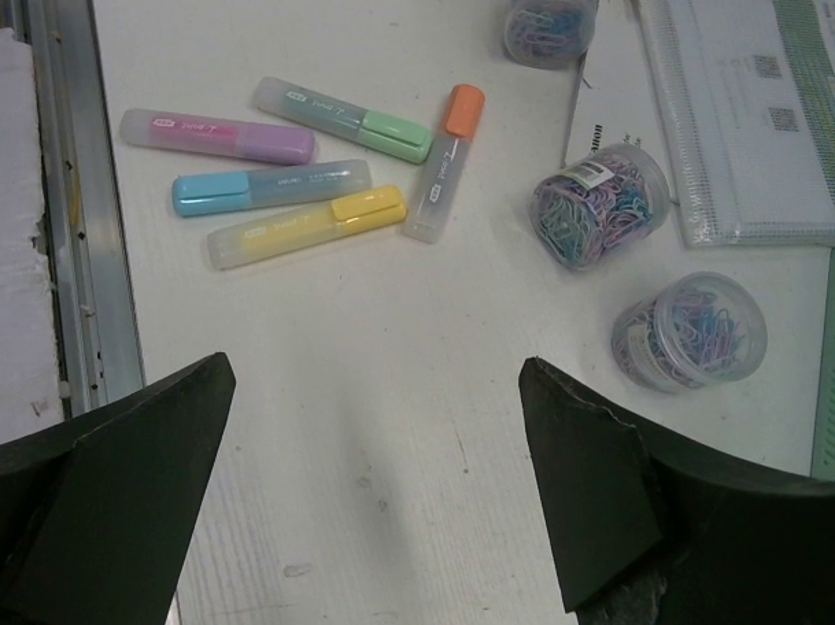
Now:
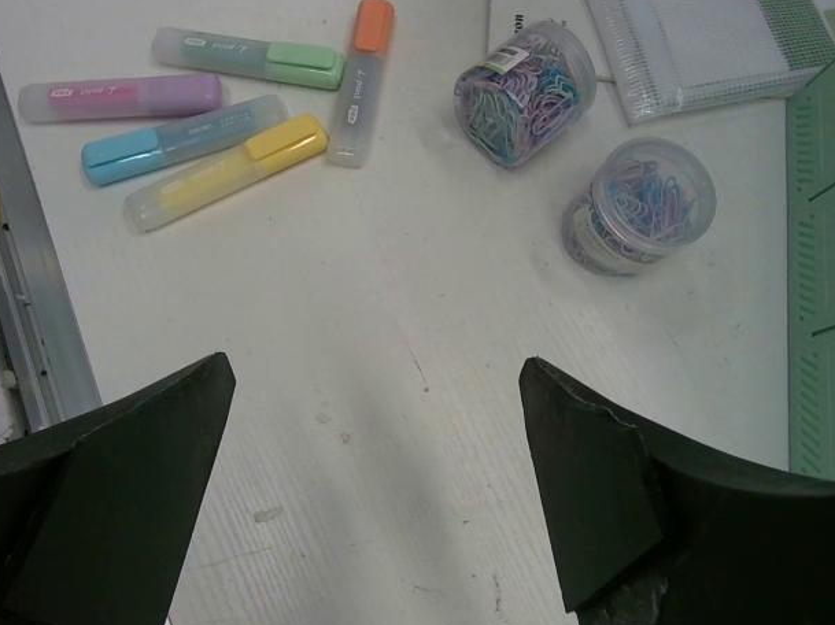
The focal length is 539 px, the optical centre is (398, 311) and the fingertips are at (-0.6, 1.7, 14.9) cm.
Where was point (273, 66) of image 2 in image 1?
[366, 132]
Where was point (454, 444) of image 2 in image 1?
[485, 529]
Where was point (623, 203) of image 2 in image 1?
[679, 328]
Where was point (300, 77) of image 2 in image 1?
[389, 147]
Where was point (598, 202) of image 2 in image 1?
[658, 323]
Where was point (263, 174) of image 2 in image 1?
[341, 234]
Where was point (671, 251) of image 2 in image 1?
[716, 383]
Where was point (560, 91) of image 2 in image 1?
[634, 211]
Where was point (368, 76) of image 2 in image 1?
[453, 158]
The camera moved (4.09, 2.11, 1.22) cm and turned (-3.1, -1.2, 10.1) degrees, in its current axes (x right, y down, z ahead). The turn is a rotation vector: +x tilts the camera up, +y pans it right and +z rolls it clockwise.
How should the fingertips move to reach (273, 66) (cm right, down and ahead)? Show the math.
Same point in image 1: (366, 132)
Lens distortion: small
Without the rotation = (366, 132) rotated by (3.1, 1.2, -10.1) degrees = (343, 107)
Shift in x = 343 − 273 = 70 px
Pixels from centre = 343 − 398 = -55 px
Depth = (focal length × move right − pixels from centre × move ahead) ÷ shift = (539 × 4.09 − (-55) × 1.22) ÷ 70 = (2204.51 − (-67.1)) ÷ 70 = 2271.61 ÷ 70 = 32.5 cm
Right of the camera = (x − centre x) × depth ÷ focal length = (273 − 398) × 32.5 ÷ 539 = -7.5 cm
Down from the camera = (y − centre y) × depth ÷ focal length = (66 − 311) × 32.5 ÷ 539 = -14.8 cm
Offset = (right, down, depth) − fingertips = (-7.5, -14.8, 32.5) − (-0.6, 1.7, 14.9) = (-6.9, -16.5, 17.6) cm
If I closed now, would that point be between the fingertips? no
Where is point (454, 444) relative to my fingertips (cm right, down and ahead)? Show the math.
Same point in image 1: (485, 529)
Lens distortion: small
Without the rotation = (485, 529) rotated by (3.1, 1.2, -10.1) degrees = (529, 478)
Shift in x = 529 − 454 = 75 px
Pixels from centre = 529 − 398 = 131 px
Depth = (focal length × move right − pixels from centre × move ahead) ÷ shift = (539 × 4.09 − 131 × 1.22) ÷ 75 = (2204.51 − 159.82) ÷ 75 = 2044.69 ÷ 75 = 27.3 cm
Right of the camera = (x − centre x) × depth ÷ focal length = (454 − 398) × 27.3 ÷ 539 = 2.8 cm
Down from the camera = (y − centre y) × depth ÷ focal length = (444 − 311) × 27.3 ÷ 539 = 6.7 cm
Offset = (right, down, depth) − fingertips = (2.8, 6.7, 27.3) − (-0.6, 1.7, 14.9) = (3.4, 5.0, 12.4) cm
If I closed now, would that point be between the fingertips? no
